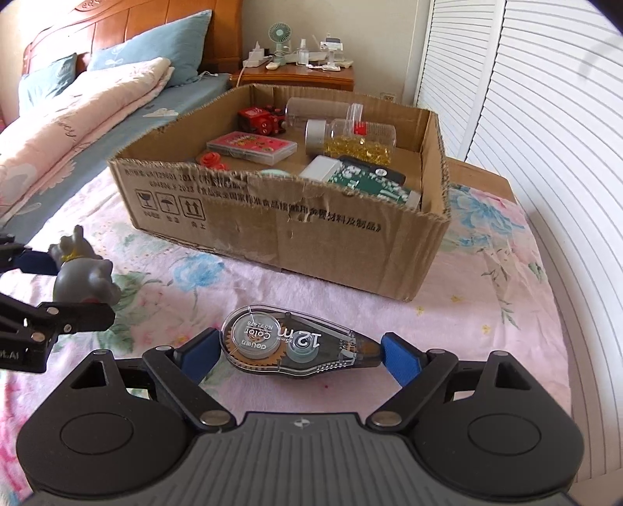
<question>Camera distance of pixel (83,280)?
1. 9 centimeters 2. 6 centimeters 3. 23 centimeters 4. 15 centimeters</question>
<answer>4.</answer>
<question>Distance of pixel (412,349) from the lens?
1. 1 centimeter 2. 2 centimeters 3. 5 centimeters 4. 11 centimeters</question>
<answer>4.</answer>
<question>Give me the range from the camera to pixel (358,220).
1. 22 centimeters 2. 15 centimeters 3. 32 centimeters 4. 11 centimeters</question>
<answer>2.</answer>
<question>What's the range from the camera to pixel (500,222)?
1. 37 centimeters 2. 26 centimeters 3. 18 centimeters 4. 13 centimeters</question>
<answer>2.</answer>
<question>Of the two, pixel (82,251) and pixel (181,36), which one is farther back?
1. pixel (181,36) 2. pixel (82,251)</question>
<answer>1.</answer>
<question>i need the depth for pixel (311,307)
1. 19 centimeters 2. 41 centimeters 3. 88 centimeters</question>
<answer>1.</answer>
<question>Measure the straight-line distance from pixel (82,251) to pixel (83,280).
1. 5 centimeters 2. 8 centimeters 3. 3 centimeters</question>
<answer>3.</answer>
